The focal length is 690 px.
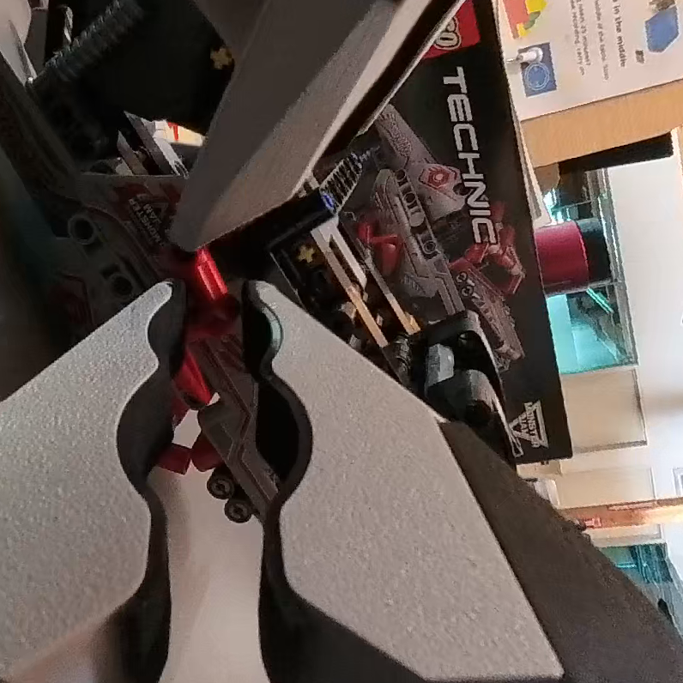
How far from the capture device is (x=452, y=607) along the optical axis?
7.3 cm

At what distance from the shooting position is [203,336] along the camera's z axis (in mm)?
153

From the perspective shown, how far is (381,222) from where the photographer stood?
379 millimetres

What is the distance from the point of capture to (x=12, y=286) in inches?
6.18

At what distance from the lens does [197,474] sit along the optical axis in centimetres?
24.6

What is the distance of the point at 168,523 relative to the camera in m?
0.215

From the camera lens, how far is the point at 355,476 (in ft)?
0.284

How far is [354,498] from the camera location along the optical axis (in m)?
0.083
